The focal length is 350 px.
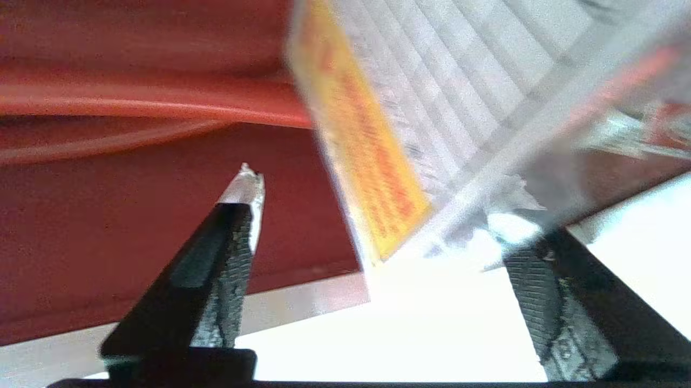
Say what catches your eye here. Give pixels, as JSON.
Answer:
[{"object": "card", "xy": [459, 81]}]

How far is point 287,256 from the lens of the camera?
256mm

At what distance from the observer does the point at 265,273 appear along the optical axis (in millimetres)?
252
